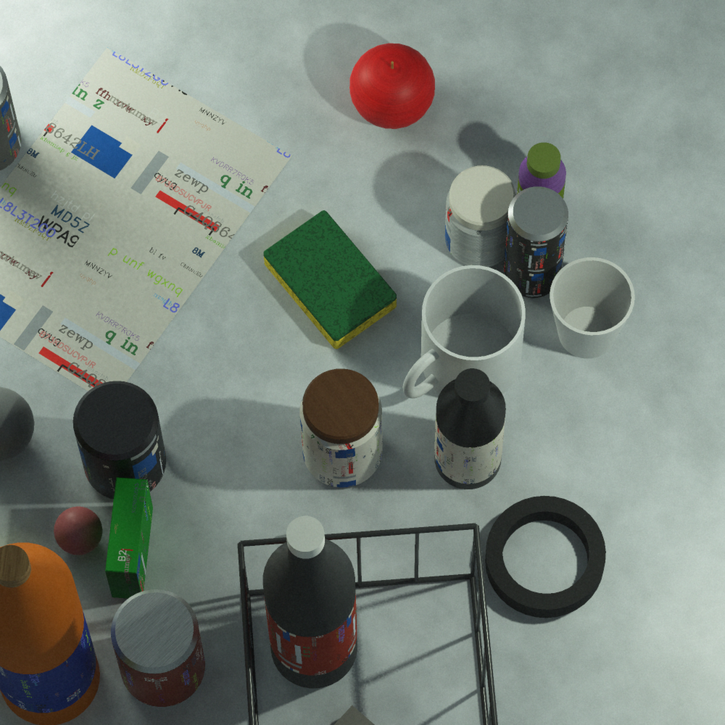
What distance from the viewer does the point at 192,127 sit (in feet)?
9.738

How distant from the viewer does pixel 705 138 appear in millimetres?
2960

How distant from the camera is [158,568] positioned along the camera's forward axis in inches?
110.42

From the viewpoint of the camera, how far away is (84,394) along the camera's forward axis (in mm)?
2868

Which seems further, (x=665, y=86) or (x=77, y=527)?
(x=665, y=86)

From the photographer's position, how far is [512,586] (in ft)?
9.088

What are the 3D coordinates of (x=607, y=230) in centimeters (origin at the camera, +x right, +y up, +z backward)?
(22.6, 12.1, -292.5)

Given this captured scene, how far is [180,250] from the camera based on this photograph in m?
2.921

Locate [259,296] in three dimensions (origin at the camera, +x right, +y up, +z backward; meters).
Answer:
(-0.095, 0.061, -2.903)

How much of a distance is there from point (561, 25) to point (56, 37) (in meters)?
0.479

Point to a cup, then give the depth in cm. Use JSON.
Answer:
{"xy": [591, 305], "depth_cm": 288.9}

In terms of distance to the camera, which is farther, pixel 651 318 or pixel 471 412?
pixel 651 318

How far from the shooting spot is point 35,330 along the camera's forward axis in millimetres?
2892

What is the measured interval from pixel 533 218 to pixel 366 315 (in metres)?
0.189

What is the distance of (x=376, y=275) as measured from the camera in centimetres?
288.2

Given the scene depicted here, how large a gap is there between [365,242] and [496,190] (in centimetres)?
15.1

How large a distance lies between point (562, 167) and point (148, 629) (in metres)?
0.572
